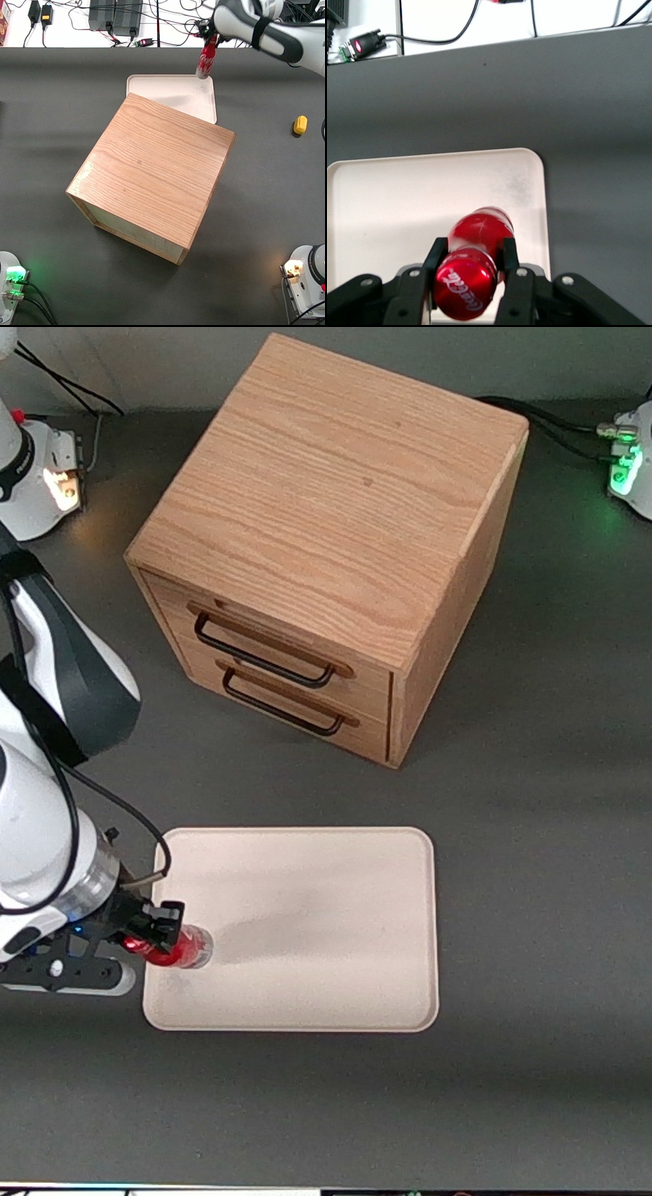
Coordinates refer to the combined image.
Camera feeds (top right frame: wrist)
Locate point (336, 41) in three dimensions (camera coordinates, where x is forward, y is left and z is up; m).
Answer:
(0.482, 0.286, 0.228)

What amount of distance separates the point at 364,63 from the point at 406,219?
0.291 metres

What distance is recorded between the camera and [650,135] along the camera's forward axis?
395mm

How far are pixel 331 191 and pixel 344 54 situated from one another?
25.2 cm

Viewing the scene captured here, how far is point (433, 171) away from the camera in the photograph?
0.438m

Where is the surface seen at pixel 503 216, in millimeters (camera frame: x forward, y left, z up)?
(217, -12, -45)

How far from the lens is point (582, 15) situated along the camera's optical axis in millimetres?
423

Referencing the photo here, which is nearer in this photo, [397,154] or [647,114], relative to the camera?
[647,114]

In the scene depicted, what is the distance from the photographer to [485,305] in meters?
0.114

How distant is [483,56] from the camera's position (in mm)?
438

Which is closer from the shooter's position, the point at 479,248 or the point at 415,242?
the point at 479,248

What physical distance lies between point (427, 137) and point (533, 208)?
0.695 ft

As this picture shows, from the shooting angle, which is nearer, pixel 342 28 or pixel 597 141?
pixel 597 141

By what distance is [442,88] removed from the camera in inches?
17.55

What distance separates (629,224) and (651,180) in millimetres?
73

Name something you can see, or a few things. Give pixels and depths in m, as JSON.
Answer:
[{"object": "tray", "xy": [390, 203], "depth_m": 0.446}, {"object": "coke bottle", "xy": [475, 261], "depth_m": 0.115}]

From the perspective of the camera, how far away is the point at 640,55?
402 millimetres

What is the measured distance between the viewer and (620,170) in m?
0.398
